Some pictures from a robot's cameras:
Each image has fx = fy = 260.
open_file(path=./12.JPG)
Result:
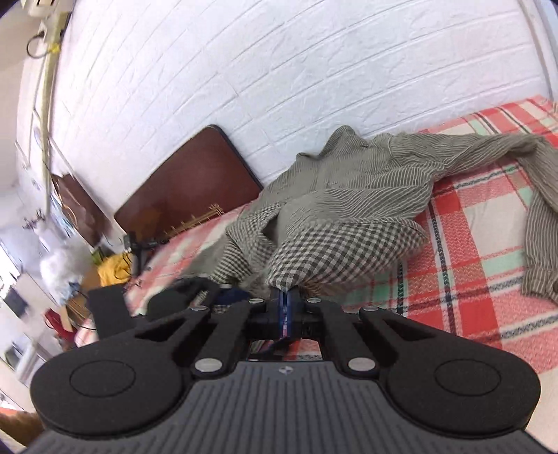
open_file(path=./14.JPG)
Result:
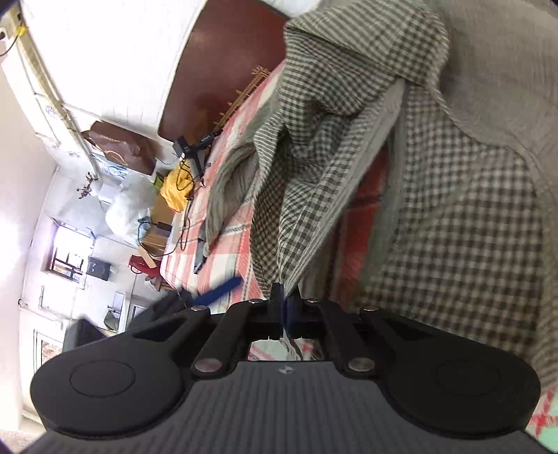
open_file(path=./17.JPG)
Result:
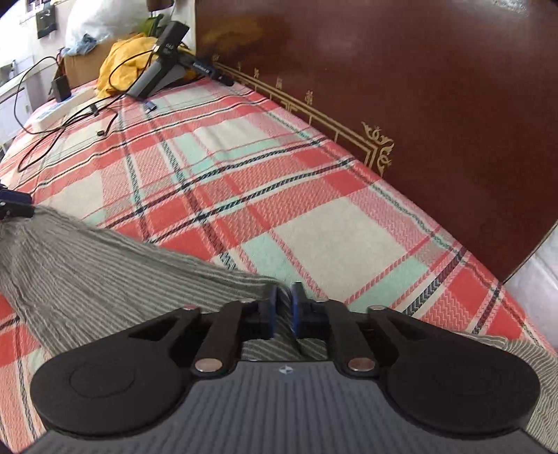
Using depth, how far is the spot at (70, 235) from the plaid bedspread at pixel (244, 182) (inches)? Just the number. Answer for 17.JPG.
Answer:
7.4
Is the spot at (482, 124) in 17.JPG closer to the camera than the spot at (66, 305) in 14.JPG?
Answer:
yes
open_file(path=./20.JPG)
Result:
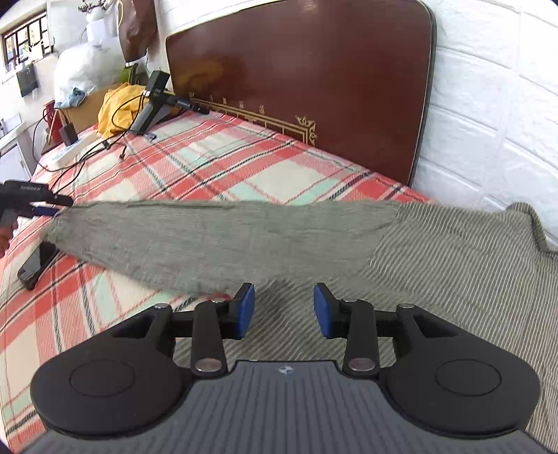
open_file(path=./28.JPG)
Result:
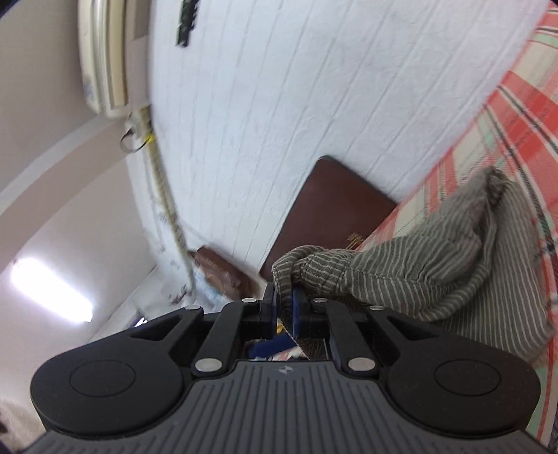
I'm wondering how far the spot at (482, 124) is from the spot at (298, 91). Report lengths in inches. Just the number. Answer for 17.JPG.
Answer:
10.1
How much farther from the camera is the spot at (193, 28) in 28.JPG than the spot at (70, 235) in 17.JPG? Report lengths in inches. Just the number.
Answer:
15.6
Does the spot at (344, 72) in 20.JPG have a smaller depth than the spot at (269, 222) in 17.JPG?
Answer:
no
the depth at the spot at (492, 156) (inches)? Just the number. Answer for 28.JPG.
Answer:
10.2
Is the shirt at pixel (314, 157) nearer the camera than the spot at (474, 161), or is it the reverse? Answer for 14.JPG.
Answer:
spot at (474, 161)
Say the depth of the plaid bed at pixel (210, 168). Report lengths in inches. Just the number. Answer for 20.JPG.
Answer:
15.3
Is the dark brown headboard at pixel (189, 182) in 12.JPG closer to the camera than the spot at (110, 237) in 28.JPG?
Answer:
yes
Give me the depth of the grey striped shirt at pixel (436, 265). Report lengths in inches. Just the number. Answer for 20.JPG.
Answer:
7.9
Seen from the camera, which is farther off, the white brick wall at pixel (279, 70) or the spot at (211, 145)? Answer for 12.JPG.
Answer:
spot at (211, 145)
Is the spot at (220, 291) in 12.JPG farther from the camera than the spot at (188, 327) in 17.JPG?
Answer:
yes
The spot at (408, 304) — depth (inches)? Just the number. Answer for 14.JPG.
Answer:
4.9
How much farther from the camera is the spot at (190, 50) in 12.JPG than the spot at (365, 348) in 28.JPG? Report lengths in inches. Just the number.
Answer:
17.4
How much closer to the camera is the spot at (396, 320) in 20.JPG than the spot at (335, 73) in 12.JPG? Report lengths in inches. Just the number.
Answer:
15.1
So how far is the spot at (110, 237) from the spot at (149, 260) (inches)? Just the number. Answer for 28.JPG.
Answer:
31.4
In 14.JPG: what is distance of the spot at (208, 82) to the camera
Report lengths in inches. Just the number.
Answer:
27.3
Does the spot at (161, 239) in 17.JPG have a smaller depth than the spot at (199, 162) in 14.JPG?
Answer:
yes
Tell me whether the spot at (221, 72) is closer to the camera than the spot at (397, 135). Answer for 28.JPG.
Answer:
no
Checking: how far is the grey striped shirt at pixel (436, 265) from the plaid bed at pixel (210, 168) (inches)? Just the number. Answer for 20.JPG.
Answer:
13.3
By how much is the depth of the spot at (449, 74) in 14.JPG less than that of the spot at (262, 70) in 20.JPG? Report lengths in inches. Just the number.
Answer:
11.4
